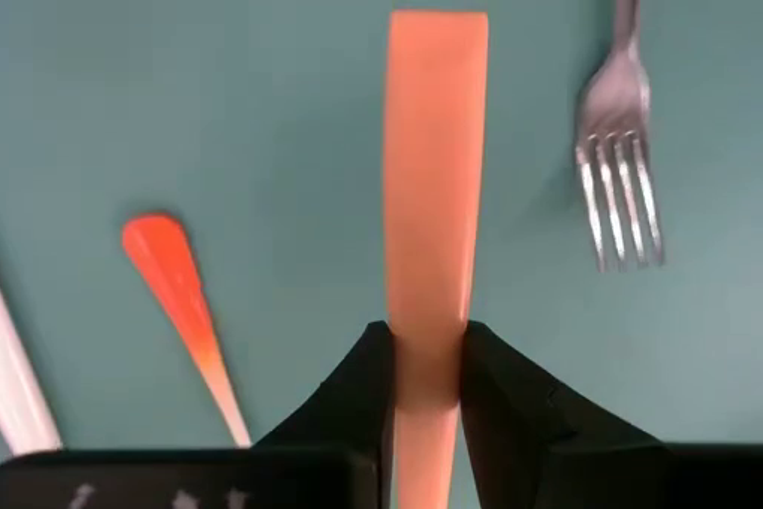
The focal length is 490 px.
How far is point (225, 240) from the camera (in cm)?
15.8
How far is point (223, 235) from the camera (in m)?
0.158
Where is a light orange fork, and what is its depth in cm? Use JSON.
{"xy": [437, 38], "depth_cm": 7.5}
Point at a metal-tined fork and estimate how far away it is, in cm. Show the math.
Location: (612, 120)
Edges: (577, 138), (647, 132)
Span in pixels = sqrt((647 - 577)**2 + (138 - 132)**2) = 70 px
Real span ~ 2.5 cm
Distance from the camera = focal length * real span / span in pixels = 490 * 2.5 / 70 = 17.5 cm
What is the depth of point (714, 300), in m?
0.194
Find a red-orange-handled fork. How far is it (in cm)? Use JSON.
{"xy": [154, 237], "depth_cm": 15.3}
